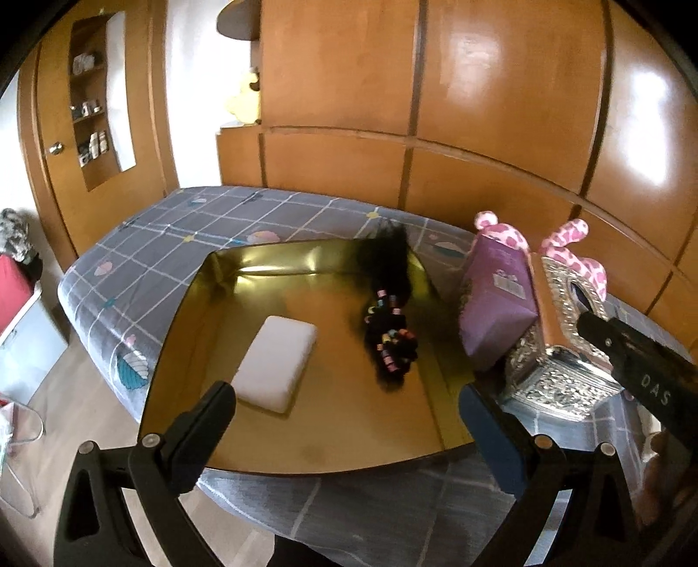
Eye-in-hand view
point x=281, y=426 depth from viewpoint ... 22.2 centimetres
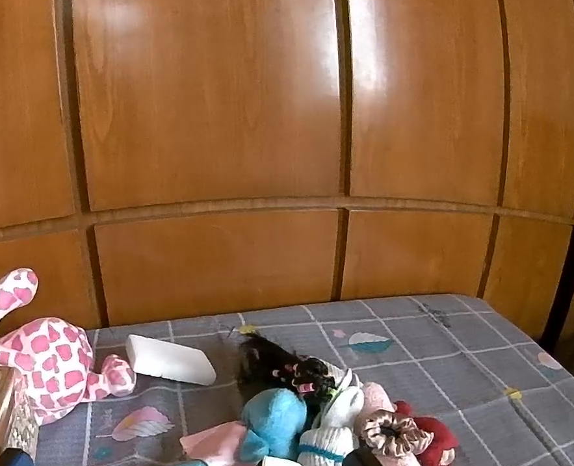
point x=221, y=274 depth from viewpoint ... 59.8 centimetres
